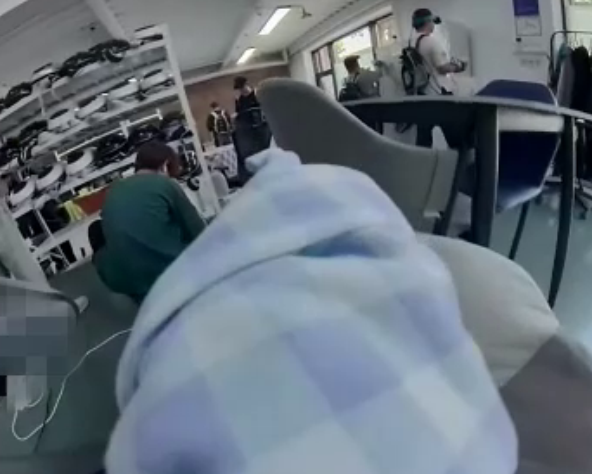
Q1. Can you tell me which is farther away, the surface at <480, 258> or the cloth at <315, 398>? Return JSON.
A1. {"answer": "surface at <480, 258>"}

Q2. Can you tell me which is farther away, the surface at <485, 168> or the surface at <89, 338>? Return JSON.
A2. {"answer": "surface at <89, 338>"}

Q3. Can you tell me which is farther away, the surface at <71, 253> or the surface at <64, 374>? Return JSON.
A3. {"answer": "surface at <71, 253>"}

